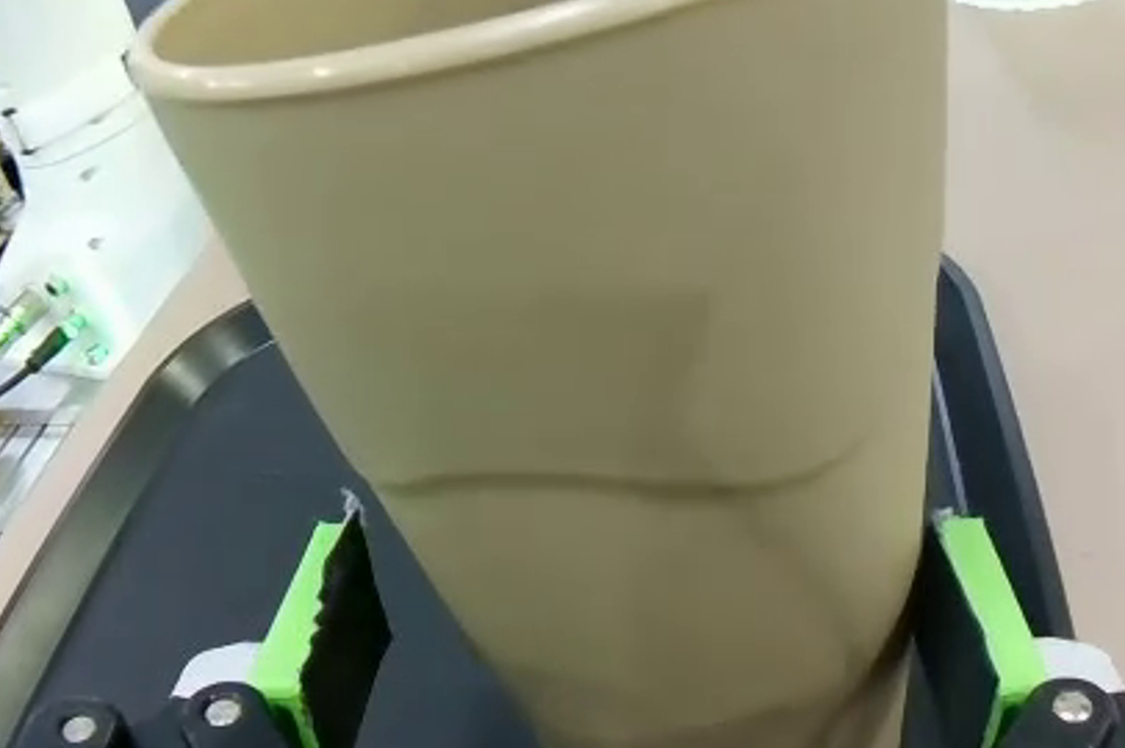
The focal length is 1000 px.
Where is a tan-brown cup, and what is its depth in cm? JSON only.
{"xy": [558, 139], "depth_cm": 6.8}
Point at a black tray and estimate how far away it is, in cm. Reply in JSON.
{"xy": [164, 563], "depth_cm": 24.9}
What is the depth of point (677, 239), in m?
0.074
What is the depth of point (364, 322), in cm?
8.1
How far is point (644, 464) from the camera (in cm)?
8.7
